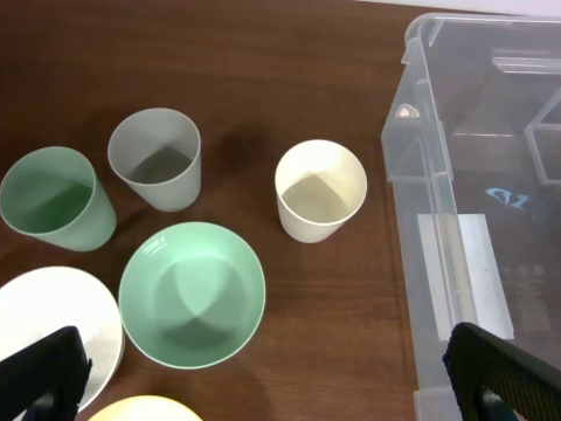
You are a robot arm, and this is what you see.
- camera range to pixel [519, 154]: 17.2 inches
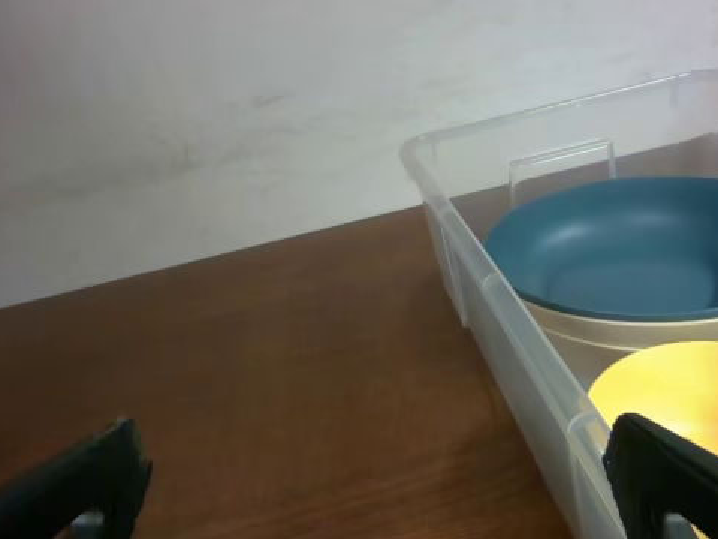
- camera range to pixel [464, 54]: 21.7 inches
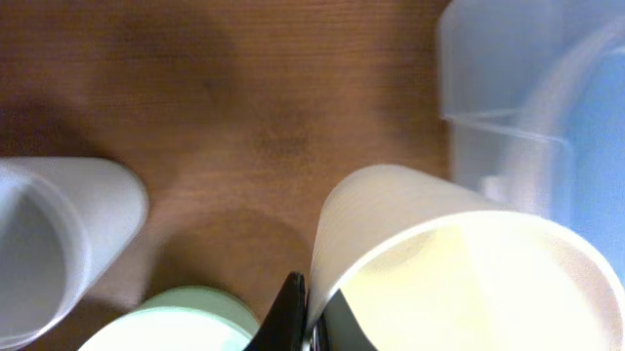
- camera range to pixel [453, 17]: 7.8 inches
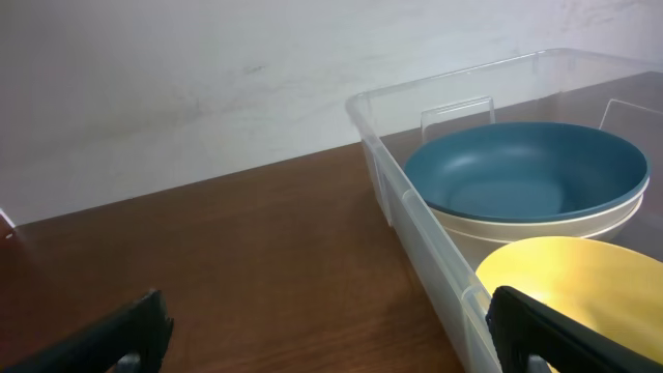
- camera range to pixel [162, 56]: 20.8 inches
